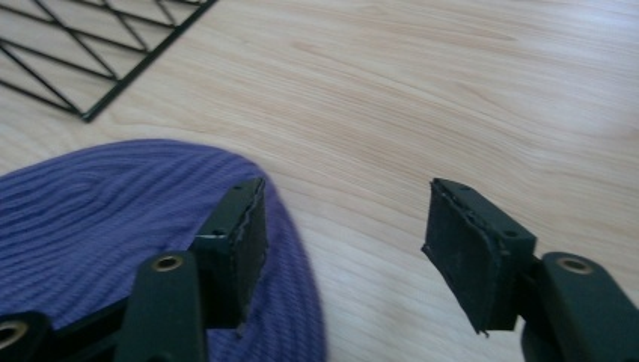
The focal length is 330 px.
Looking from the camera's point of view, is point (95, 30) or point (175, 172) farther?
point (95, 30)

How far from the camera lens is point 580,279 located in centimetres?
6.1

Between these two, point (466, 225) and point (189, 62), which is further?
point (189, 62)

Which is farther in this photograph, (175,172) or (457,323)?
(175,172)

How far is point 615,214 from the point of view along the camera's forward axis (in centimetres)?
15.7

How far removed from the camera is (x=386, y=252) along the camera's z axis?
154 mm

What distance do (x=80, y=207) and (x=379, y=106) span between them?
172 millimetres

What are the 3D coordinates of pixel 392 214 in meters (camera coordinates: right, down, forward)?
(0.037, 0.017, 0.163)

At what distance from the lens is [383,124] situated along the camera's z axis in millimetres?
191

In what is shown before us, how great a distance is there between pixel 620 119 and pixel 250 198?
214 mm

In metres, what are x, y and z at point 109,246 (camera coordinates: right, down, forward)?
(-0.099, 0.031, 0.154)

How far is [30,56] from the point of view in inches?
9.49

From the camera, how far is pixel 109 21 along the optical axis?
0.257 metres

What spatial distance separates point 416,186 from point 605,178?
9.6 centimetres

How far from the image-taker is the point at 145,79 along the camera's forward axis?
0.221 meters

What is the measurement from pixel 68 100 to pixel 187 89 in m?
0.075

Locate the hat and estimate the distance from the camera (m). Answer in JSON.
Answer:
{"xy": [92, 227], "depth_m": 0.164}

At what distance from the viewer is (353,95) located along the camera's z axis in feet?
0.665
